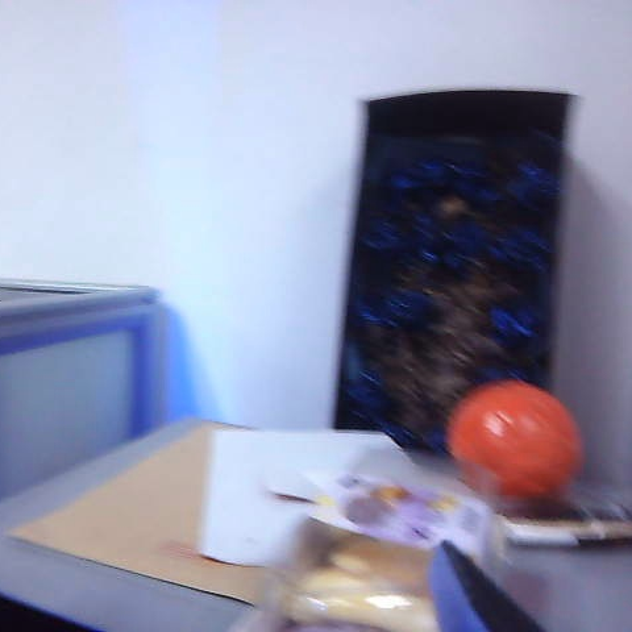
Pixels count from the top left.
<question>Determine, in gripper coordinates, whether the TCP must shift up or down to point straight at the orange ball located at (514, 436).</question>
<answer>down</answer>
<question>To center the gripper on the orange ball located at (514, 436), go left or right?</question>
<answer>right</answer>
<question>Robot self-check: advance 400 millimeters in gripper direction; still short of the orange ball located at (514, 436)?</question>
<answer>no</answer>
